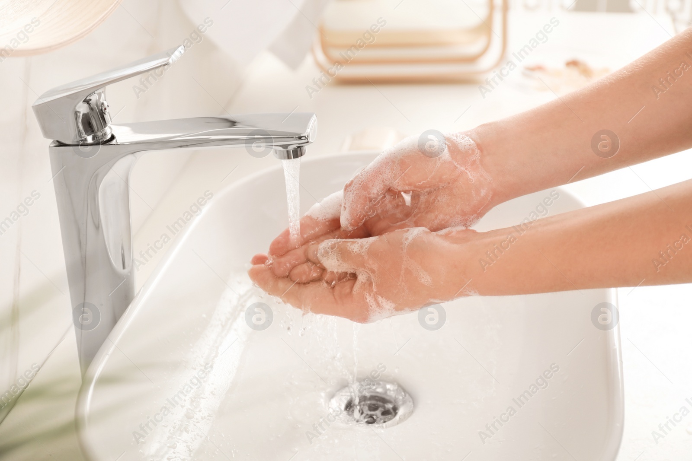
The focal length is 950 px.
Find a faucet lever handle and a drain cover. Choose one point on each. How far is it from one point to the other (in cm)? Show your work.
Faucet lever handle: pixel (90, 101), depth ≈ 63.3 cm
Drain cover: pixel (372, 404), depth ≈ 78.4 cm
Difference in the image plane ≈ 30.0 cm
Depth difference = 78.4 - 63.3 = 15.1 cm
Straight-line distance = √(difference in the image plane² + depth difference²) = √(30.0² + 15.1²) = 33.6 cm
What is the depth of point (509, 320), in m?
0.838
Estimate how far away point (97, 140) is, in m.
0.647
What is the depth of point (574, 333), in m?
0.762
